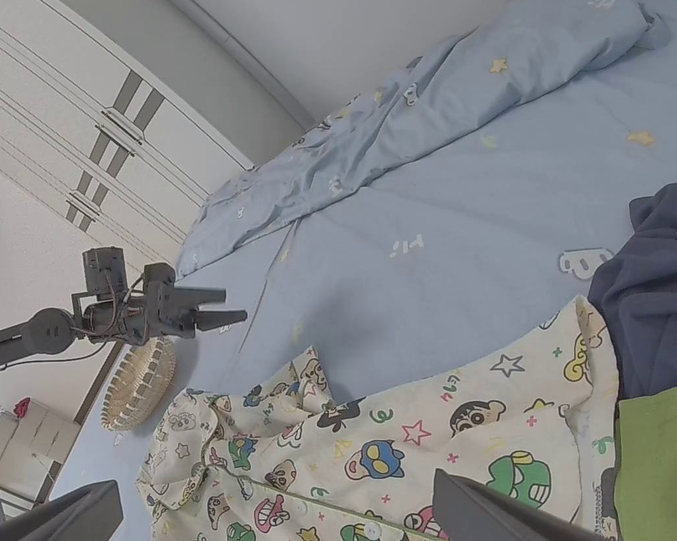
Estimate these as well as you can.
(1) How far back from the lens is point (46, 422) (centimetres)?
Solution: Around 210.8 centimetres.
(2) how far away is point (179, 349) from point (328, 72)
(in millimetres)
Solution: Roughly 1432 millimetres in a straight line.
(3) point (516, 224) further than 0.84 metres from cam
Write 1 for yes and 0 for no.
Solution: 0
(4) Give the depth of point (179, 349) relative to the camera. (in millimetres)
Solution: 764 millimetres from the camera.
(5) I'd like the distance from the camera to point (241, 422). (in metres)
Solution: I'd estimate 0.428 metres.
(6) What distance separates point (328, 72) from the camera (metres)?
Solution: That's 1.541 metres.
